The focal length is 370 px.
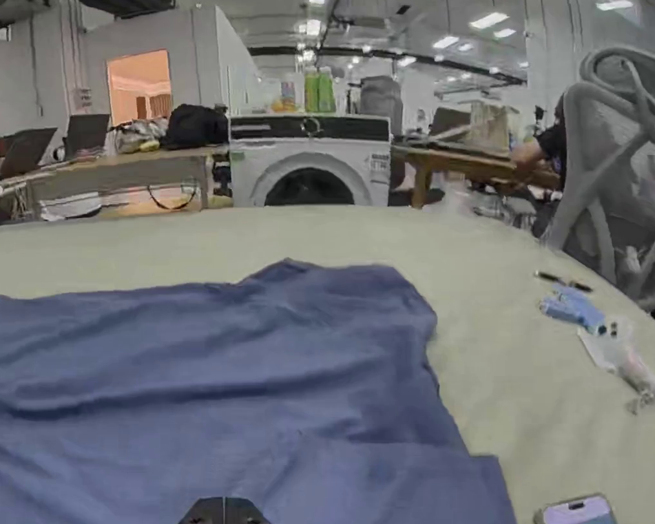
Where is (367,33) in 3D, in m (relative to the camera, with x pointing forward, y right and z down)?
(7.271, 1.178, -4.969)

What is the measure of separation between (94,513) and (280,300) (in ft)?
0.958

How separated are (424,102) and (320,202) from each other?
754.4 cm

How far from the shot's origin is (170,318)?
0.368m

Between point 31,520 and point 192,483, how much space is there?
4.28 inches

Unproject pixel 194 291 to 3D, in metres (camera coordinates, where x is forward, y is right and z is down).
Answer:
(0.419, -0.158, 0.033)

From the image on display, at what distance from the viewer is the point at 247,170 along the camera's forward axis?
1.322 meters

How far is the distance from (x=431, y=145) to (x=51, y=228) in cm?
132.7

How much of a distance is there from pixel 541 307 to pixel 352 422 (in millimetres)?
391

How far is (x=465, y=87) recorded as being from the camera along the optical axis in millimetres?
7751

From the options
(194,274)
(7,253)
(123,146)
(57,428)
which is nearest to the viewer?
(57,428)

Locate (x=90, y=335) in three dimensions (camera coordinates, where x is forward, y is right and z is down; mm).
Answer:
(328, -251, 71)

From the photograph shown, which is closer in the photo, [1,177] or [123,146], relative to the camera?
[1,177]

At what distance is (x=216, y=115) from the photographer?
4.090ft

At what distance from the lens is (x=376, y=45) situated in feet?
24.223

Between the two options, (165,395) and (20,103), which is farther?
(20,103)

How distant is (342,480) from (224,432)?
92 mm

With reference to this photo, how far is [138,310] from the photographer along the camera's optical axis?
0.374 meters

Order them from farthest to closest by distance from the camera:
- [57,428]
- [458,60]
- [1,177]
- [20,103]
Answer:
[458,60] → [20,103] → [1,177] → [57,428]

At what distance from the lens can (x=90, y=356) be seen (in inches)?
11.38

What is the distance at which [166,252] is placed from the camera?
24.55 inches

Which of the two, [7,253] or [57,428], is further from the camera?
[7,253]

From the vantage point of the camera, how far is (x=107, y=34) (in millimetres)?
4821
